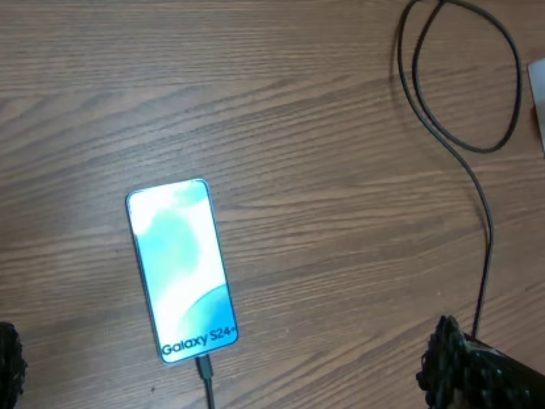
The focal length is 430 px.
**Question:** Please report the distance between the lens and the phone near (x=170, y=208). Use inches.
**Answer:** 15.3in from the camera.

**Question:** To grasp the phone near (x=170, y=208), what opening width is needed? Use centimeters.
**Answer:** Probably around 7.3cm.

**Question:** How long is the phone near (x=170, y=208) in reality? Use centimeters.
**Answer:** About 15.7cm.

